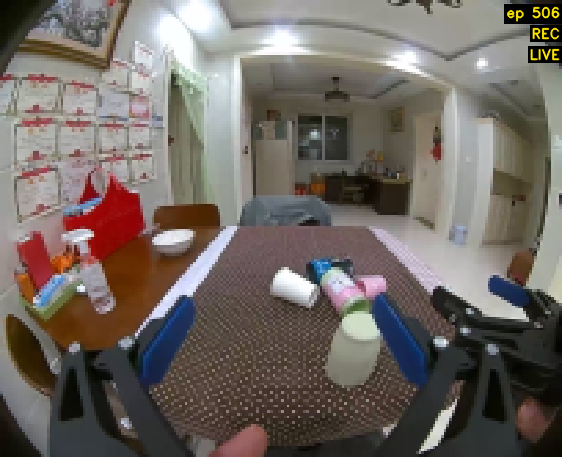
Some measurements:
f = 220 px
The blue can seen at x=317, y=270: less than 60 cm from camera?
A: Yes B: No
A
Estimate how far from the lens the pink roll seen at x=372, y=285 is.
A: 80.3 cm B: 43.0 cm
B
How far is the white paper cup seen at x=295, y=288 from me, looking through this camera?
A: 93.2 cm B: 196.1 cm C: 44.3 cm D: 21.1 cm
C
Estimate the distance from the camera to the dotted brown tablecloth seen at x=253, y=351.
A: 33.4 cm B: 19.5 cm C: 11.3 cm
A
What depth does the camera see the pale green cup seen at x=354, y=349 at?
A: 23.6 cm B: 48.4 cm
A
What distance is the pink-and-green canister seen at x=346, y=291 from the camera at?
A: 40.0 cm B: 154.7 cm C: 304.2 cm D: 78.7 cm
A
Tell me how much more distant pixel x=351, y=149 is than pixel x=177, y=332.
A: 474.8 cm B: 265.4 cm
A
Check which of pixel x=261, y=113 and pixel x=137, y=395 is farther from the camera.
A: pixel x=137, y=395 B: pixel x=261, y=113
B
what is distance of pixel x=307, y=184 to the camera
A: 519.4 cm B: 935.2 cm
A
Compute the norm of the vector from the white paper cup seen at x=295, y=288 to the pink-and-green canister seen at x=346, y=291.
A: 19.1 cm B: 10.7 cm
B
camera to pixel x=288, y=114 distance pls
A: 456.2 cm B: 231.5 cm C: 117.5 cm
A
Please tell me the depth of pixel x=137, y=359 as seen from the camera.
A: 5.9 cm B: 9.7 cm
A
